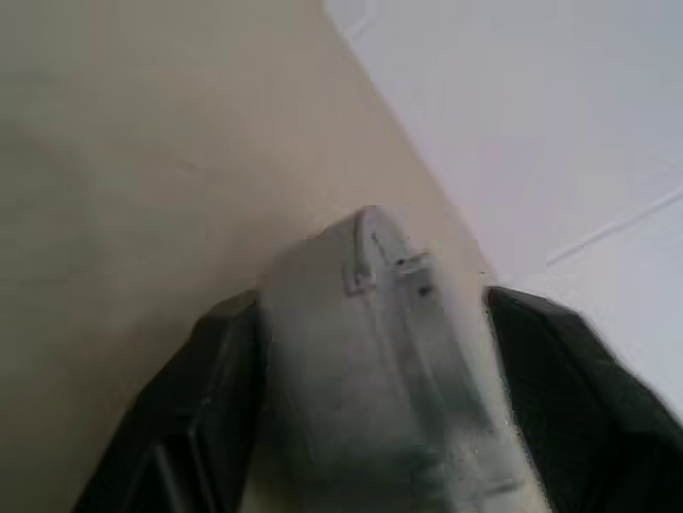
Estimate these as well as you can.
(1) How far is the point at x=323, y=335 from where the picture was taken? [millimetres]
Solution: I'd say 84 mm.
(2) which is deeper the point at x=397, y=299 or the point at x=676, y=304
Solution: The point at x=676, y=304 is further away.
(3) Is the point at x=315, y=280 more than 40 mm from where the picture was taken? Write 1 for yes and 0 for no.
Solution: 1
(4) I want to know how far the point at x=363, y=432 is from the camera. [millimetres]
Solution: 78 mm, roughly.
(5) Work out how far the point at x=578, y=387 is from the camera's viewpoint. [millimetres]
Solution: It's roughly 65 mm from the lens.
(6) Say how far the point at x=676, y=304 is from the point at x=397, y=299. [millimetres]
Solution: 616 mm
